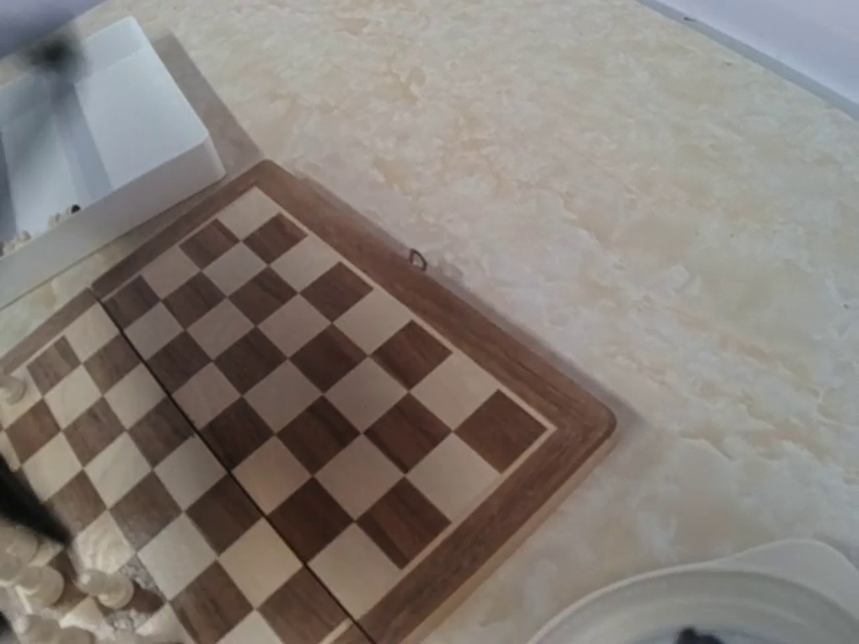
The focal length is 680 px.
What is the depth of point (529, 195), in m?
0.421
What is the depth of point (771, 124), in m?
0.427
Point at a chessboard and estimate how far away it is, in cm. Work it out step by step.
Location: (389, 442)
Edges: (145, 571), (431, 278)
Size in pixels = √((431 - 145)² + (571 - 278)²) = 409 px
Real size ≈ 20.3 cm
Depth = focal length × real size / size in pixels = 680 × 20.3 / 409 = 33.8 cm
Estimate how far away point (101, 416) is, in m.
0.344
